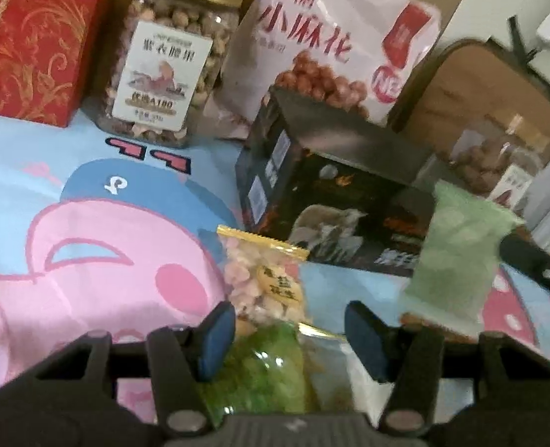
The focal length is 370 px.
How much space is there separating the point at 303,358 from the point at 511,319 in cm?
28.4

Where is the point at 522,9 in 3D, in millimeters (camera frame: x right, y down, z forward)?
(352, -311, 376)

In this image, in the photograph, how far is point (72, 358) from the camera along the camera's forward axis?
0.268ft

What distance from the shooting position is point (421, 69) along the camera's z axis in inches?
17.07

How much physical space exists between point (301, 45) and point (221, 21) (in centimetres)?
8.9

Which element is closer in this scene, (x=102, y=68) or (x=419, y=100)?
(x=102, y=68)

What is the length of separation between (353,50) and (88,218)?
0.29 metres

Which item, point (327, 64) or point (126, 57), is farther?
point (327, 64)

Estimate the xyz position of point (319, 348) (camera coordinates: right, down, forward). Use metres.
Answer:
(0.023, 0.067, 0.190)

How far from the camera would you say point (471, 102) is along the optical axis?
0.46 m

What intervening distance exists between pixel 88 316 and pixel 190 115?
0.20 meters

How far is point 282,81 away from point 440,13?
0.791 ft

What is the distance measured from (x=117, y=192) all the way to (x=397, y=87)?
30.5 centimetres

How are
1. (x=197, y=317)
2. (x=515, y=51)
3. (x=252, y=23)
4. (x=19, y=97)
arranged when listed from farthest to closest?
(x=515, y=51) > (x=252, y=23) > (x=19, y=97) > (x=197, y=317)

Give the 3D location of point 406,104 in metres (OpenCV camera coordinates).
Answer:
(0.180, -0.164, 0.467)

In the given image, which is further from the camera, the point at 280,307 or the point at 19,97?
the point at 19,97

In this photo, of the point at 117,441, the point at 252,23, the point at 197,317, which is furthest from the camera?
the point at 252,23

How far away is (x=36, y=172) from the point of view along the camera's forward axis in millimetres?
219

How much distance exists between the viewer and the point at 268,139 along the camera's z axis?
10.51 inches

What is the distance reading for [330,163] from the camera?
0.727 ft

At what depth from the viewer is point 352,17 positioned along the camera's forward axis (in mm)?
326

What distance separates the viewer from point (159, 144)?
31.4 cm

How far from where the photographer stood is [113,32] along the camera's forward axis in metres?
0.31
